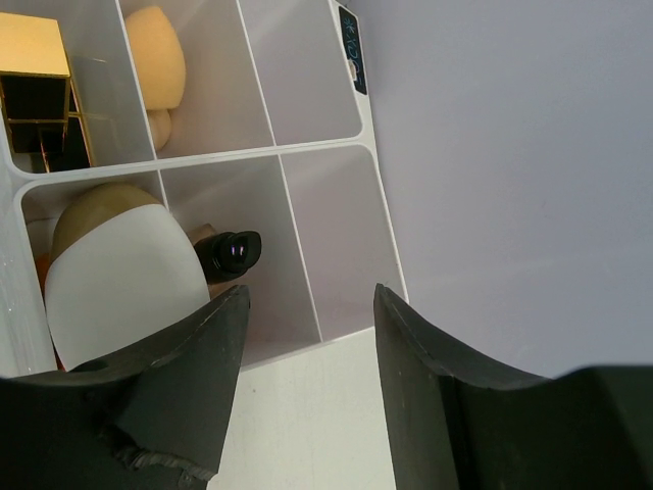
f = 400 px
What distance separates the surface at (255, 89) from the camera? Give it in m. Roughly 0.196 metres.
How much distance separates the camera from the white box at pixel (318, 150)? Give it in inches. The white box at pixel (318, 150) sits about 7.8 inches away.
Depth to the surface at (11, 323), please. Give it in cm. Around 19.0 centimetres.
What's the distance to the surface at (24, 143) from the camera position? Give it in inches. Its depth is about 7.0 inches.
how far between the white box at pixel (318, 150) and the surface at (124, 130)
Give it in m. 0.091 metres or so.
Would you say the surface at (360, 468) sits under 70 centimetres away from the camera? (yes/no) yes
